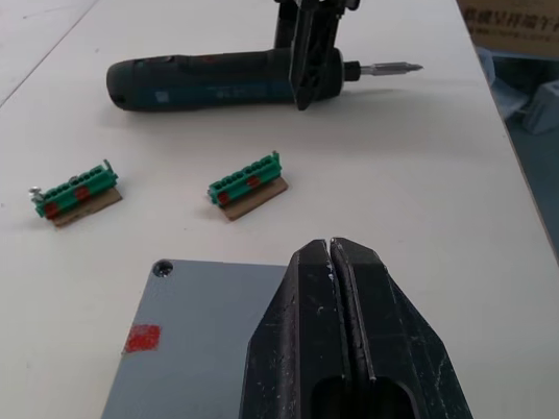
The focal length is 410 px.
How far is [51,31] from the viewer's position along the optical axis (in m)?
0.412

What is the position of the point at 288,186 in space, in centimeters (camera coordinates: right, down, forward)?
(0.6, -1.5, 26.2)

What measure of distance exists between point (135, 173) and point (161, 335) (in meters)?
0.158

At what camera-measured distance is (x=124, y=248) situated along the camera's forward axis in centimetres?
23.5

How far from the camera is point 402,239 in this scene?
9.20 inches

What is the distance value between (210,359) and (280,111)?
21.5cm

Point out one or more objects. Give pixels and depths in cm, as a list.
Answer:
- black cylindrical electric screwdriver [222,79]: 29.7 cm
- flat grey plastic lid [191,360]: 13.5 cm

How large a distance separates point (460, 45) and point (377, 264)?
372mm

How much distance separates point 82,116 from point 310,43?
0.591 ft

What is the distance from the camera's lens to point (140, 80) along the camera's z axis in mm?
295

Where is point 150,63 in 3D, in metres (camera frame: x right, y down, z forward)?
(-0.093, -0.106, 0.301)

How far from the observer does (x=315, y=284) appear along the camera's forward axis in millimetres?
72

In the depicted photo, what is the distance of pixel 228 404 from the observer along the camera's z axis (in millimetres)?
125

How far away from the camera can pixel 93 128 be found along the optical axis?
305 mm

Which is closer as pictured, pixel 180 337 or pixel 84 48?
pixel 180 337

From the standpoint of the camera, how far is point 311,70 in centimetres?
28.0

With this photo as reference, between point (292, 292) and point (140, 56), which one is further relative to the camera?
point (140, 56)

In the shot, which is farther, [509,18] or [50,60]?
[509,18]
